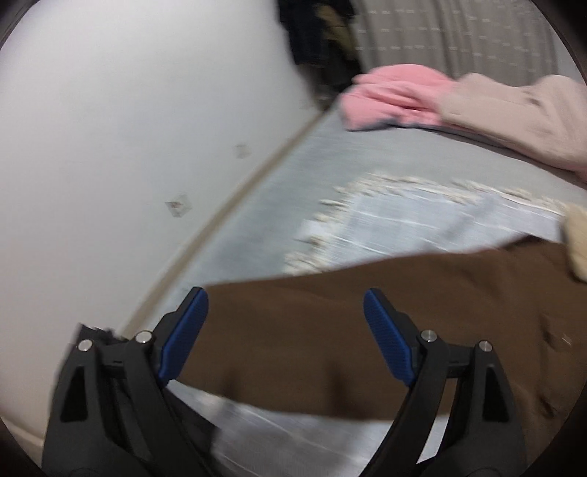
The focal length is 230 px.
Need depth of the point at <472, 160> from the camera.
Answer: Approx. 35.4 centimeters
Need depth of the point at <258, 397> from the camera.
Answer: Approx. 18.5 centimeters
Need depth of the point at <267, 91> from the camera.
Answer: Approx. 117.7 centimeters
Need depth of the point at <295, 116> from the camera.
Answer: Approx. 140.5 centimeters
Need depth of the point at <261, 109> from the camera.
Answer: Approx. 118.8 centimeters
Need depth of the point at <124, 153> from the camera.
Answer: Approx. 70.2 centimeters
